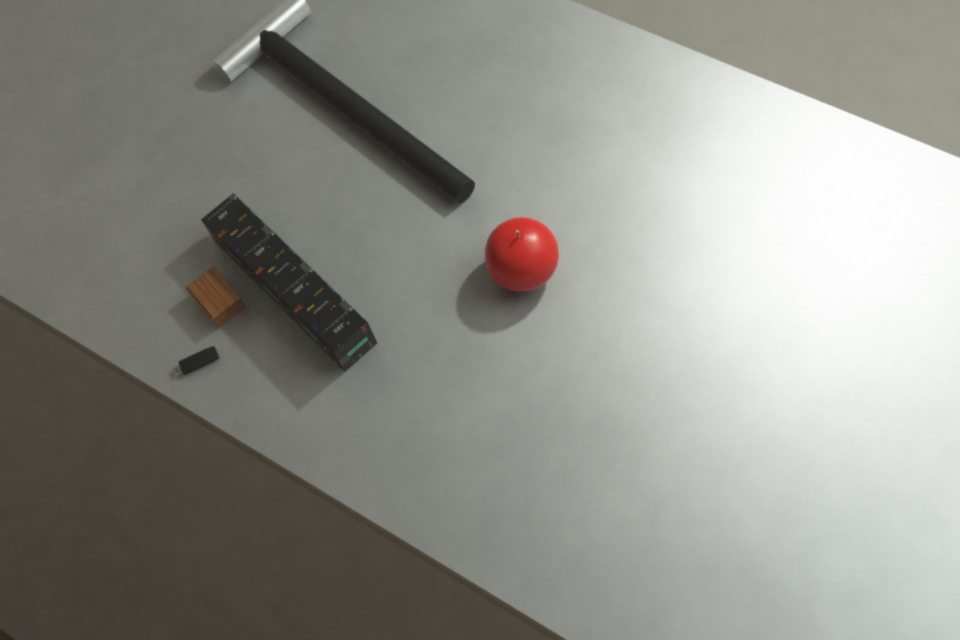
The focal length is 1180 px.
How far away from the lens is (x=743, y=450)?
37.58 inches

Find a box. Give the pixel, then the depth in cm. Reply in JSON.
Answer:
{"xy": [290, 282], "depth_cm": 102.3}

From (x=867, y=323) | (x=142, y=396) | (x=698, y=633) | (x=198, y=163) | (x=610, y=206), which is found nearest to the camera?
(x=698, y=633)

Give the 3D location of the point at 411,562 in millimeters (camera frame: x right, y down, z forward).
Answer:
(-92, 326, 1585)

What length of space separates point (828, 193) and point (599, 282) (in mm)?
220

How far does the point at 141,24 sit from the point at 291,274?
38.6cm

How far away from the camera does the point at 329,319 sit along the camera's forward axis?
1002 millimetres

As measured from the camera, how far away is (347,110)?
112.4cm

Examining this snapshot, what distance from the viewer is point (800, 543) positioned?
917 mm

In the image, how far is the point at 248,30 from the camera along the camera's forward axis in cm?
117.8

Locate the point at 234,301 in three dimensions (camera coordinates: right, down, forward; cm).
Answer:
(-21.8, -1.6, 104.8)

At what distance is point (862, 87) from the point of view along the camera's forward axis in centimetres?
182.8

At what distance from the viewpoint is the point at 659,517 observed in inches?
36.96

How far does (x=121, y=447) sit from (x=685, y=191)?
1.00 m

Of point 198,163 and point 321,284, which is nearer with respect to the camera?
point 321,284

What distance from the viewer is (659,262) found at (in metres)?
1.04

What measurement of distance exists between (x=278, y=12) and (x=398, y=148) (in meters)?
0.21

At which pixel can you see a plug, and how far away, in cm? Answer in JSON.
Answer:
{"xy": [196, 361], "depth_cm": 104.1}

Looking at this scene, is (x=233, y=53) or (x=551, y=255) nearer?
(x=551, y=255)
